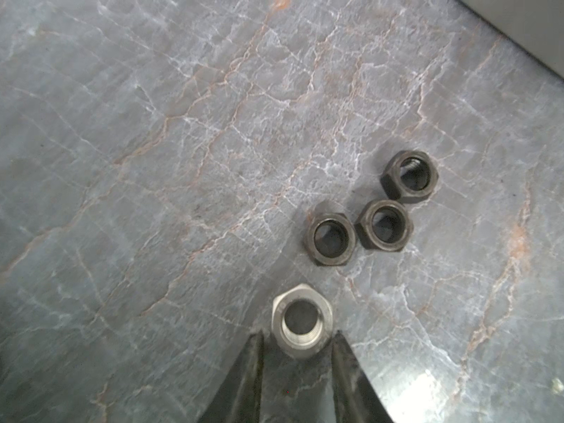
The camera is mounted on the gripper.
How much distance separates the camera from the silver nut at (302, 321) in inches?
4 in
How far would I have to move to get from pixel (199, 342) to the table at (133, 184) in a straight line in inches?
3 in
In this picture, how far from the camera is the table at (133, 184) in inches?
4 in
